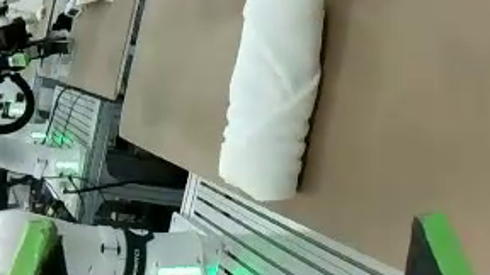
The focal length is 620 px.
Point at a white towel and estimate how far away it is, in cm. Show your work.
Position in the image: (274, 77)
Edge pixels: (230, 84), (315, 99)
Size in pixels = sqrt((315 - 230)^2 + (99 - 84)^2) = 86 px
Physical size: about 8.6 cm
Depth = focal length * physical size / size in pixels = 620 * 8.6 / 86 = 62.0 cm
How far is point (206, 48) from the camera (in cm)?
92.3
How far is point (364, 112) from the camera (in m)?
0.553
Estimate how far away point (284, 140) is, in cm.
58.9
